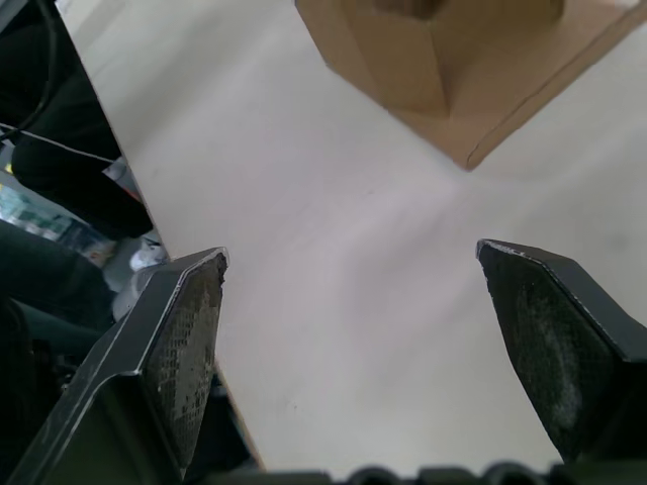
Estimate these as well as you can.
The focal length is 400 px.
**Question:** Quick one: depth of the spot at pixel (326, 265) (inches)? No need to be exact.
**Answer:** Somewhere near 8in.

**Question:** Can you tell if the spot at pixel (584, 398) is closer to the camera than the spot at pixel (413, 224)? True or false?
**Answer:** true

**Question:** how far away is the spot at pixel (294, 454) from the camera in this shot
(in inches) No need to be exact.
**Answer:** 7in from the camera.

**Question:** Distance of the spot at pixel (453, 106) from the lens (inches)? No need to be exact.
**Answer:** Estimated at 8in.

